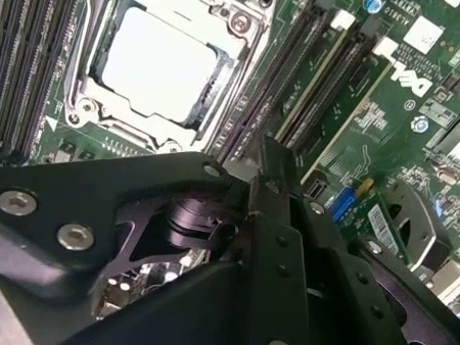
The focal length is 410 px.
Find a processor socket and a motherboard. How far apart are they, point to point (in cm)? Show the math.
Processor socket: at (169, 48), depth: about 17.7 cm
Motherboard: at (405, 61), depth: about 18.1 cm
Gap across the image: about 10.5 cm
Depth gap = 18.1 - 17.7 = 0.4 cm
Distance = sqrt(gap across the image^2 + depth gap^2) = sqrt(10.5^2 + 0.4^2) = 10.5 cm
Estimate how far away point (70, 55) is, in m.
0.188
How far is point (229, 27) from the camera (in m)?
0.173
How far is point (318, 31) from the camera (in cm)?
17.4
